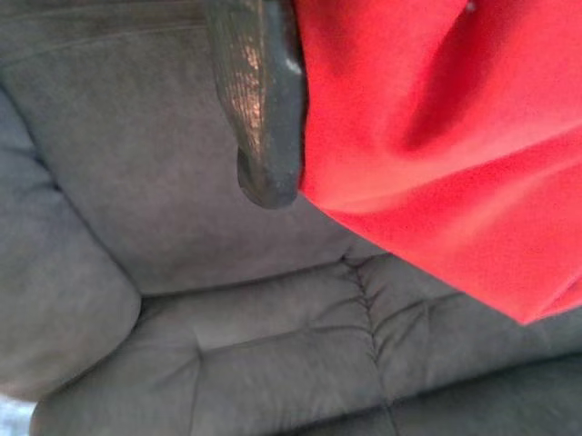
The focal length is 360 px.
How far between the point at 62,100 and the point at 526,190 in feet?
1.41

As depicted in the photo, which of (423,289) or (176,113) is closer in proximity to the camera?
(176,113)

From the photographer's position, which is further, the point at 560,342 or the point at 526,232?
the point at 560,342

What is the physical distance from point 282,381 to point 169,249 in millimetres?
375

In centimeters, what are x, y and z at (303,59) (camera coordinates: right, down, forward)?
(0.2, -2.6, 5.9)

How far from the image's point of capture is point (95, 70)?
36.6 cm

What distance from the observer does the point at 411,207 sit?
82mm

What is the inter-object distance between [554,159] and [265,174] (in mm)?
60

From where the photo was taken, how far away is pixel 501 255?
0.09 meters

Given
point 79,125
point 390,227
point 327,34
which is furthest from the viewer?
point 79,125

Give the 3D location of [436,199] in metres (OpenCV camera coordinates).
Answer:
(0.032, -0.004, 0.080)

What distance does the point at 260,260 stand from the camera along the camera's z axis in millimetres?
704

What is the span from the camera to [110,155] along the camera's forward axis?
1.370 ft

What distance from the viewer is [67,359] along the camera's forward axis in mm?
604

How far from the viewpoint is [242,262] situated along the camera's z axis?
68.5cm

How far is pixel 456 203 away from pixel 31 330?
0.60 m

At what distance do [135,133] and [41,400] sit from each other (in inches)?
23.56

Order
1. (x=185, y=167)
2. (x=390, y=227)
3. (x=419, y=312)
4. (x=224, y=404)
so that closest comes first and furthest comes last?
(x=390, y=227) < (x=185, y=167) < (x=224, y=404) < (x=419, y=312)

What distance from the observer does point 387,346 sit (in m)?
0.82

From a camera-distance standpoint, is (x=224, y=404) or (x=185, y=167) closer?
(x=185, y=167)

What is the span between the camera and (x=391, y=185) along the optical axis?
70mm

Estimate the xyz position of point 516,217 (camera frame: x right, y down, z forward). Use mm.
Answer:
(56, 0, 88)

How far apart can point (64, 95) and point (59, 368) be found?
1.606 feet
